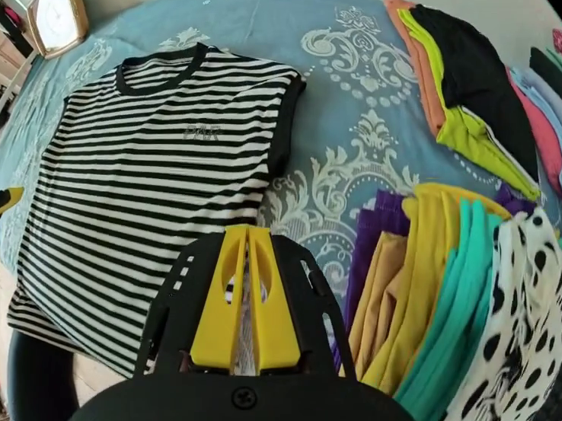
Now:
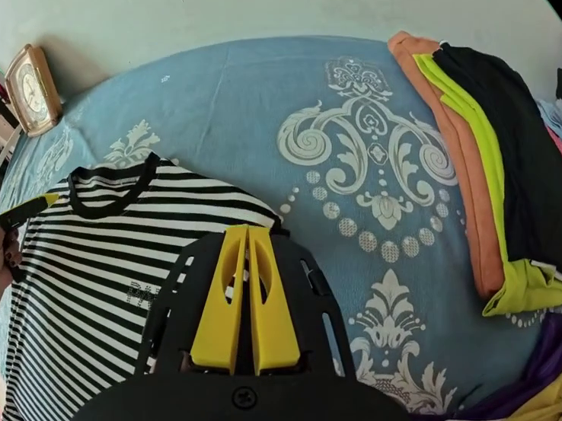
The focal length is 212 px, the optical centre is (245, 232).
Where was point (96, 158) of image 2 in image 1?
[147, 51]
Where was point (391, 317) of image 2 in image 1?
[374, 132]
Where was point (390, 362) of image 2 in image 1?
[378, 157]
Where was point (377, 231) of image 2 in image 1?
[363, 91]
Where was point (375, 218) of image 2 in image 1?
[362, 85]
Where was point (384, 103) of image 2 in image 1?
[374, 35]
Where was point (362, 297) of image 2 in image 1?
[355, 118]
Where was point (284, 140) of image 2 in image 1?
[305, 43]
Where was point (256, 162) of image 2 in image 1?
[286, 52]
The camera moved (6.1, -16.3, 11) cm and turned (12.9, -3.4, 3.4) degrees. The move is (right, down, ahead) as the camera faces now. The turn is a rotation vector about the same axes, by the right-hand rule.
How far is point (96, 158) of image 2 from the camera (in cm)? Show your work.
Match in image 1: (147, 51)
Lens distortion: too large to triangulate
Depth ≈ 33.2 cm
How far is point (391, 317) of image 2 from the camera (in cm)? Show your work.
Match in image 1: (374, 132)
Lens distortion: too large to triangulate
Depth ≈ 14.8 cm
